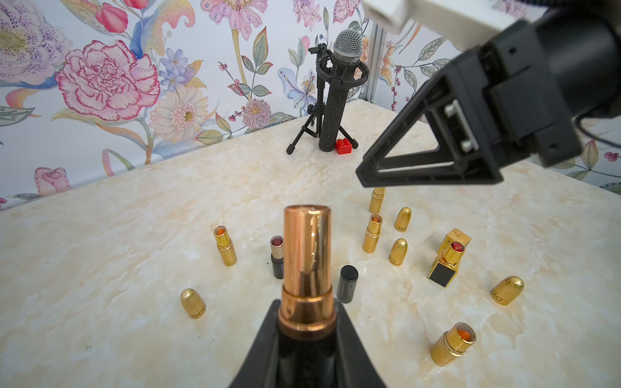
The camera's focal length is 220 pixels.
**How far does the gold tube at x=307, y=314 extend at its longest, in mm?**
39 mm.

**How wide does the hand have to open to take the gold tube at x=307, y=314, in mm?**
15 mm.

**Can you tell how far the gold cap at x=509, y=287 is from the camera, in mm?**
252 mm.

**What's the distance to the gold bullet-shaped lipstick at x=221, y=233 from the camera position, in mm?**
275 mm.

